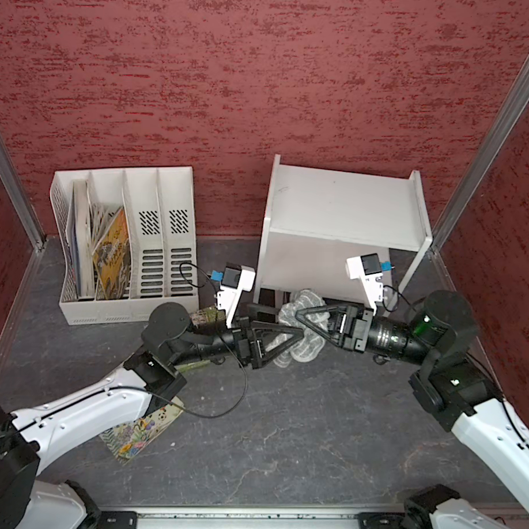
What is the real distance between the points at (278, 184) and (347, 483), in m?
0.60
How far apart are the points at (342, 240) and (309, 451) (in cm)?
43.5
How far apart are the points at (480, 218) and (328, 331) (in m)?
0.72
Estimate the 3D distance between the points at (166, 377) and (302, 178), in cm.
50.7
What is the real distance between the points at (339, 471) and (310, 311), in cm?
40.5
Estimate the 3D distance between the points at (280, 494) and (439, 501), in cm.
28.1
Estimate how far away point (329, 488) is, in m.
0.81
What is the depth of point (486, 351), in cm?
105.8
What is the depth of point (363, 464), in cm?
84.1
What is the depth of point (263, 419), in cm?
89.8
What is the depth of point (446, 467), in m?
0.84
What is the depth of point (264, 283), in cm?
90.2
